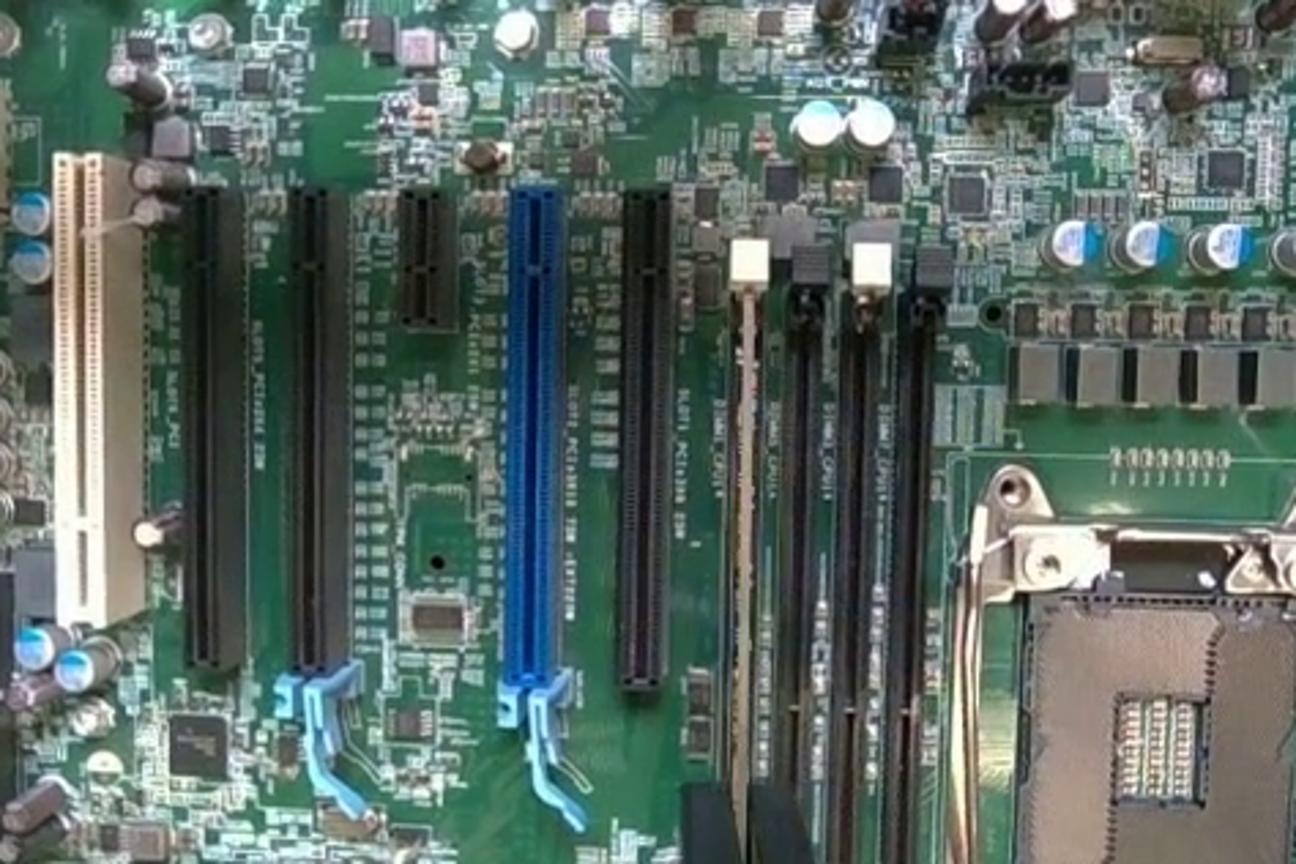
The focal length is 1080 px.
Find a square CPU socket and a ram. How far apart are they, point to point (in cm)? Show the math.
Square CPU socket: pixel (1152, 745), depth: about 19.9 cm
Ram: pixel (747, 561), depth: about 20.1 cm
Gap across the image: about 8.3 cm
Depth gap = 20.1 - 19.9 = 0.2 cm
Straight-line distance = sqrt(gap across the image^2 + depth gap^2) = sqrt(8.3^2 + 0.2^2) = 8.3 cm
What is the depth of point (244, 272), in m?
0.21
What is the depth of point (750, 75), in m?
0.20
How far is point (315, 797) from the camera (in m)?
0.21
